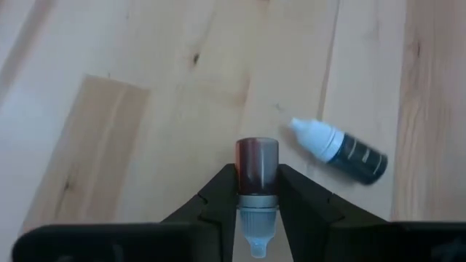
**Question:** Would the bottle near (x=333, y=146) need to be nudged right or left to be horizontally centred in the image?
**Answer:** Left.

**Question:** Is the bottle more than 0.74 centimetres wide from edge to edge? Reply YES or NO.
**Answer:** YES.

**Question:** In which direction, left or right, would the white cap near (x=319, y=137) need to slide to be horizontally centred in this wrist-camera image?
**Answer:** Left.

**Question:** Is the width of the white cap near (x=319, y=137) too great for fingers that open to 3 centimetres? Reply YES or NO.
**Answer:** NO.

